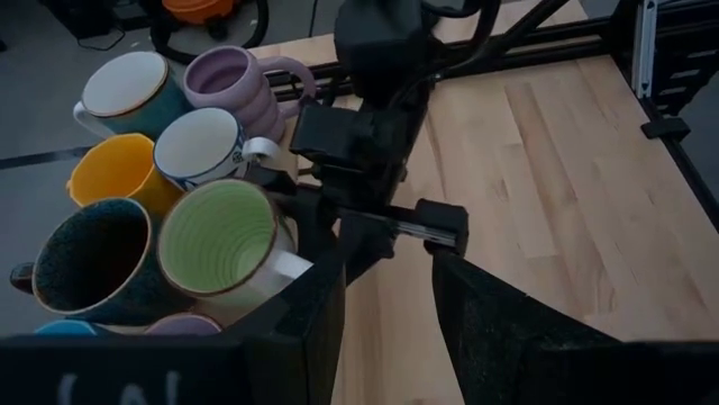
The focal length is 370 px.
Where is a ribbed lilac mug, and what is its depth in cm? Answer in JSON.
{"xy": [233, 68], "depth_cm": 40.0}
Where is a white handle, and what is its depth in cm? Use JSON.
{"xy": [88, 122], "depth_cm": 39.5}
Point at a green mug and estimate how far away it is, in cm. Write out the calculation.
Pixel: (230, 263)
Opposite edges: (172, 283), (278, 212)
Size in pixels = sqrt((278 - 172)^2 + (283 - 212)^2) = 128 px
True size ≈ 8.6 cm
Distance from the camera = focal length * true size / size in pixels = 370 * 8.6 / 128 = 24.9 cm
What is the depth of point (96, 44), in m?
2.498
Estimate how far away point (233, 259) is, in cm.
27.5
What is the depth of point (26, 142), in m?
2.094
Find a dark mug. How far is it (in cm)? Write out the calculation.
Pixel: (98, 282)
Opposite edges: (68, 217), (117, 324)
Size in pixels = sqrt((117 - 68)^2 + (324 - 217)^2) = 118 px
True size ≈ 10.2 cm
Distance from the camera = focal length * true size / size in pixels = 370 * 10.2 / 118 = 32.0 cm
